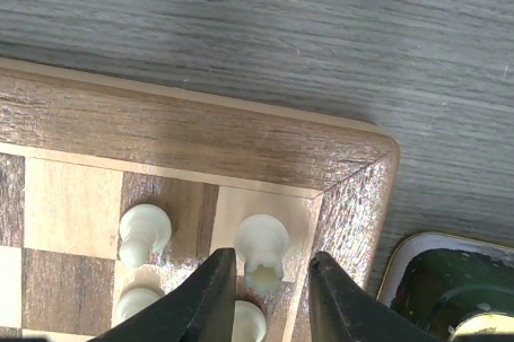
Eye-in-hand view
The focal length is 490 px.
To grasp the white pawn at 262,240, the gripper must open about 1.7 centimeters.
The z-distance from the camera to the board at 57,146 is 14.6 centimeters.
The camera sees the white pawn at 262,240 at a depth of 15.3 centimeters.
